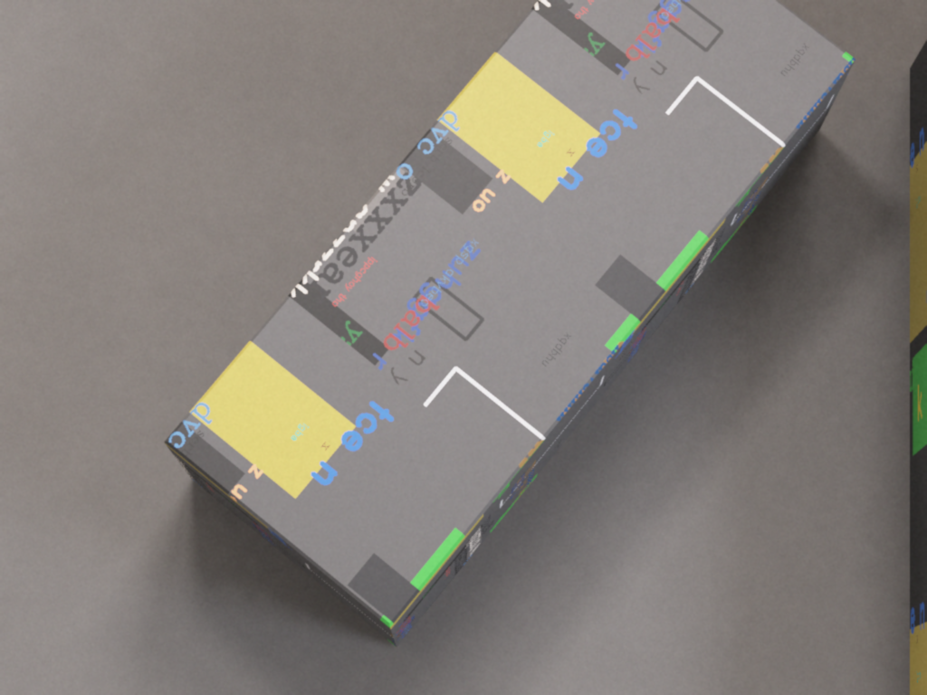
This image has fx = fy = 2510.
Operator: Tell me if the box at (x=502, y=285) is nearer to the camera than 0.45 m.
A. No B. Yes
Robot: A.
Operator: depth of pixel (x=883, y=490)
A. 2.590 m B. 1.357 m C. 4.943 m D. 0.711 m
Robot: D.
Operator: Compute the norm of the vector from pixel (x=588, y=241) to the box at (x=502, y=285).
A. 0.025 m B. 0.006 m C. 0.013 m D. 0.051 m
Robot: A.
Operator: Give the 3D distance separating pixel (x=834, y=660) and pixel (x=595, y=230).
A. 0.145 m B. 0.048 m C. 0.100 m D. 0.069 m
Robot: A.
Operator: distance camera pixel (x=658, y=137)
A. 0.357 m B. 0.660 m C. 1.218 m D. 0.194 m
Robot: B.
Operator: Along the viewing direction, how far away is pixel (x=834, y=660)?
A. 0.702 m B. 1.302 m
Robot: A.
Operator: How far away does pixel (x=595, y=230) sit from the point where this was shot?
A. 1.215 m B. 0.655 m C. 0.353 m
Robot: B.
